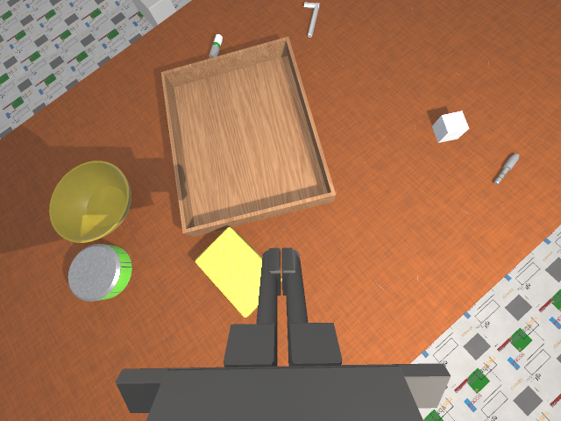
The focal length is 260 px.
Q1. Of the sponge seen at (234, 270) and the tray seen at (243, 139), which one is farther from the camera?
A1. tray

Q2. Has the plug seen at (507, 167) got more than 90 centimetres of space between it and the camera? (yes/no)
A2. no

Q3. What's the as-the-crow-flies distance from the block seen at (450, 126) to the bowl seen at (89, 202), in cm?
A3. 60.3

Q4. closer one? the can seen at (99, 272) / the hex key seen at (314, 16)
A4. can

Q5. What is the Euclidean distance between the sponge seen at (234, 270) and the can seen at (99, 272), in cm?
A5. 20.6

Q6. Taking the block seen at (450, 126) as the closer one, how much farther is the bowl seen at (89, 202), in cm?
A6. 6.2

